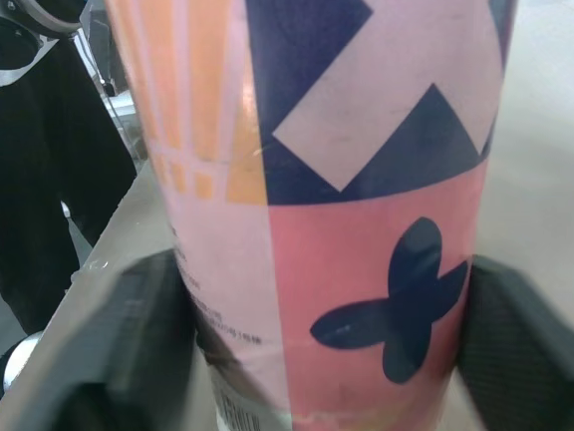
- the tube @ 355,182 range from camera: 2 inches.
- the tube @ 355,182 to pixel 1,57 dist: 12 inches.
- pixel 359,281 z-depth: 2 inches.
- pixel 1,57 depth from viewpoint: 10 inches.
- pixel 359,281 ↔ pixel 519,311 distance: 1 inch.
